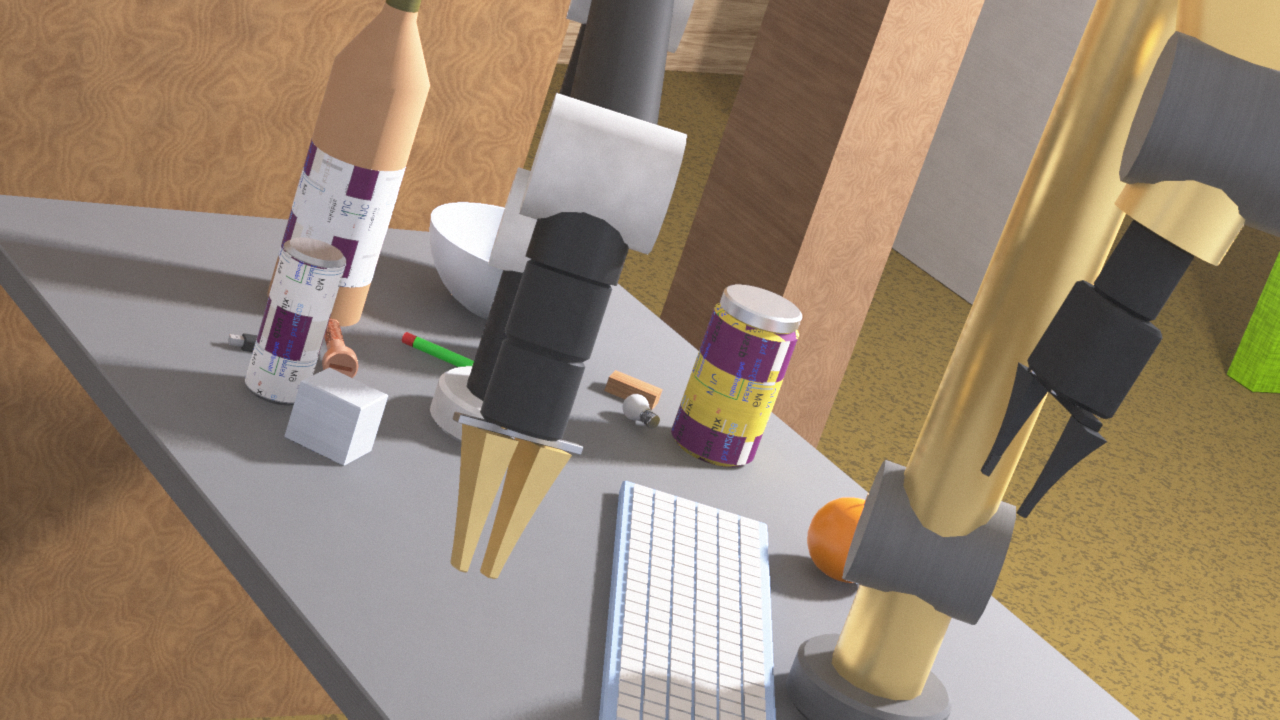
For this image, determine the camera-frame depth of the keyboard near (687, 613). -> 1.99 meters.
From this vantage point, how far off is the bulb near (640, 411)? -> 2.36 meters.
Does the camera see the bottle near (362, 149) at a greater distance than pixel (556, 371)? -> Yes.
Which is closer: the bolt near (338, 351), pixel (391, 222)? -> The bolt near (338, 351).
